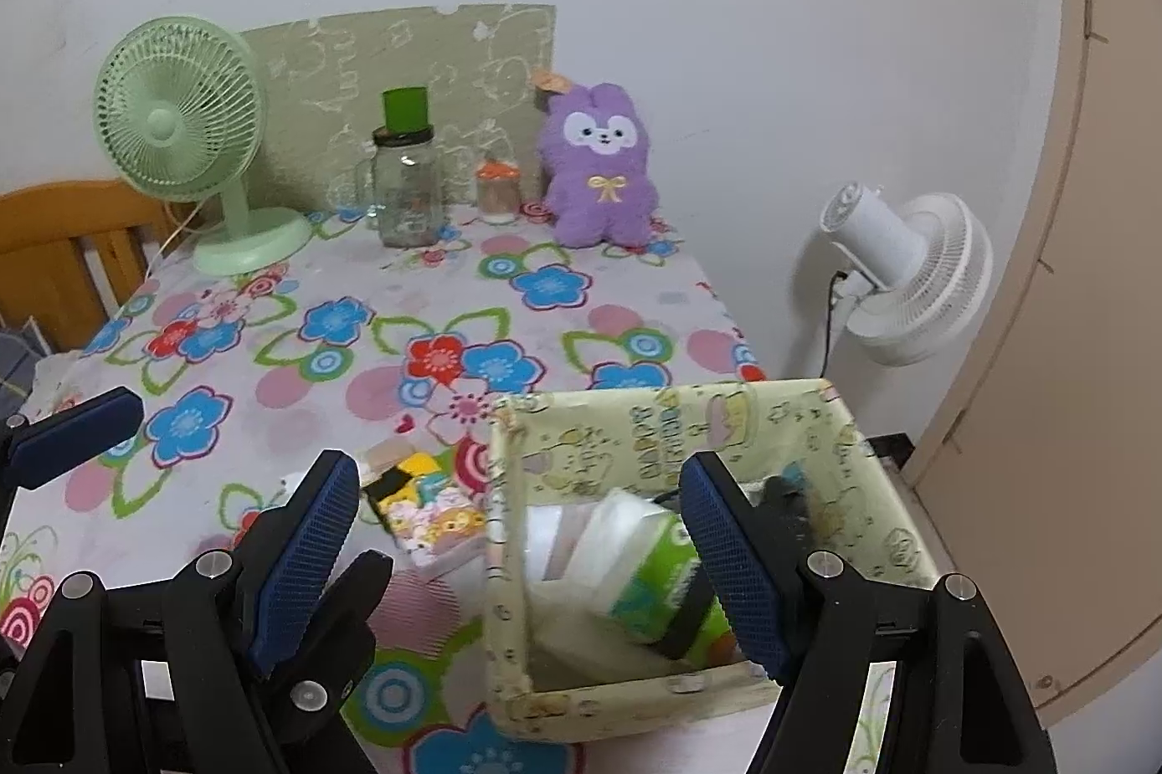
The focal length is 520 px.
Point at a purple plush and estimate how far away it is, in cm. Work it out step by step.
Position in the image: (593, 137)
Edge pixels: (549, 172), (647, 161)
Size in pixels = √((647 - 549)² + (172 - 161)²) = 99 px
Real size ≈ 12.0 cm
Depth = focal length · real size / size in pixels = 520 · 12.0 / 99 = 63.0 cm
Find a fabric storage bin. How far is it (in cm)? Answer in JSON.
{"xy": [556, 447], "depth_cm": 26.7}
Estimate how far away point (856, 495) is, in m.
0.21
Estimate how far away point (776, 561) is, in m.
0.07
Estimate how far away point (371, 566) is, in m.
0.11
